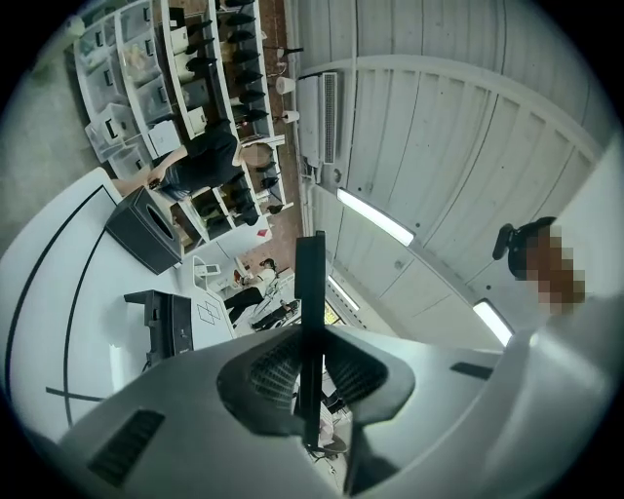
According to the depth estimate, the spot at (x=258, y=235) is 2.53 m from the camera.
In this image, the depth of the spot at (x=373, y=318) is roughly 3.81 m.
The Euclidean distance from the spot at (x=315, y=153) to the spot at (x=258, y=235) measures 1.72 m.
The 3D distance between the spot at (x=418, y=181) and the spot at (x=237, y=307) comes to 3.42 m.
